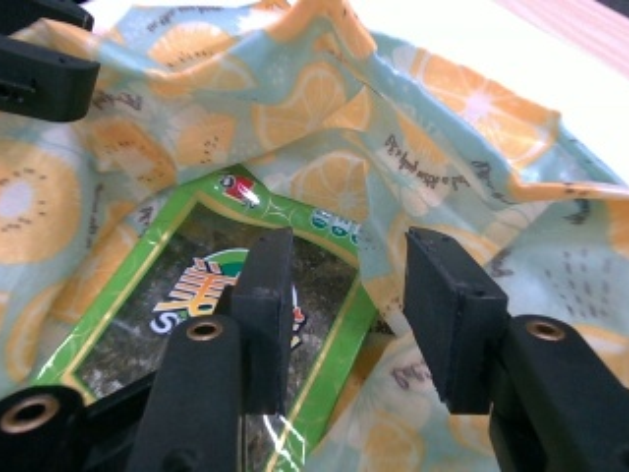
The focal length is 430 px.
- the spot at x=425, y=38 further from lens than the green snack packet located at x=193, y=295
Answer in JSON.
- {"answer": true}
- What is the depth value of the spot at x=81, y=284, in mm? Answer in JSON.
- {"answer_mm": 193}
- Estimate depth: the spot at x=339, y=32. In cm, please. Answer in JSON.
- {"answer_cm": 13.9}
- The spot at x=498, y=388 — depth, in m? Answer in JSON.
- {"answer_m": 0.074}
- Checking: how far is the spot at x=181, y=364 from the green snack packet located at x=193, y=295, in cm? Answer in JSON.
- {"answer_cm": 11.9}
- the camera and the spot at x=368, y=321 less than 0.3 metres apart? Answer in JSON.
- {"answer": true}
